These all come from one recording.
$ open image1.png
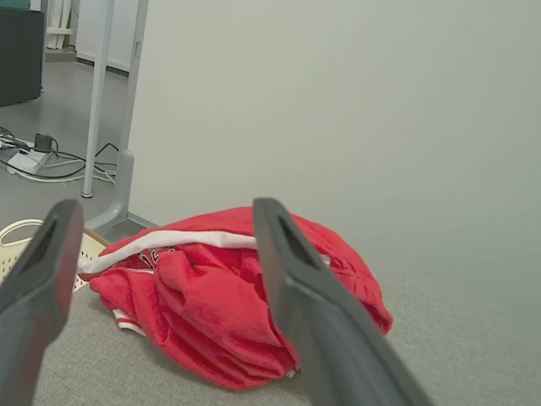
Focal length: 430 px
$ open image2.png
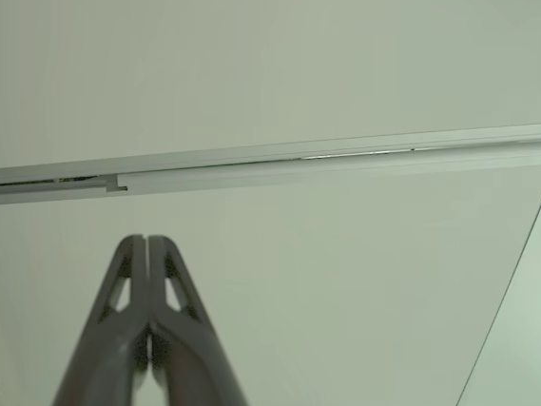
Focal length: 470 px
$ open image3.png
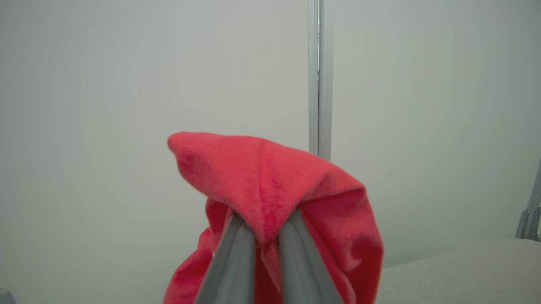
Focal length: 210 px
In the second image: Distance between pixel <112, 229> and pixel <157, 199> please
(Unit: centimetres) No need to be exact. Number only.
10
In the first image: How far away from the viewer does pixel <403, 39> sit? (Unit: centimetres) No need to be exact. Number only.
75
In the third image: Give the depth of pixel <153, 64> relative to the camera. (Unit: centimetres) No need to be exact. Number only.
49
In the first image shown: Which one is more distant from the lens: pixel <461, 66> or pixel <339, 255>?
pixel <461, 66>
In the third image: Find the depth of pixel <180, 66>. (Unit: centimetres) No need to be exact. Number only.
51
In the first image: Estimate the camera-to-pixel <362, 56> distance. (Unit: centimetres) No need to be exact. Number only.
78
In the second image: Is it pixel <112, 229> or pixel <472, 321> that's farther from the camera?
pixel <472, 321>
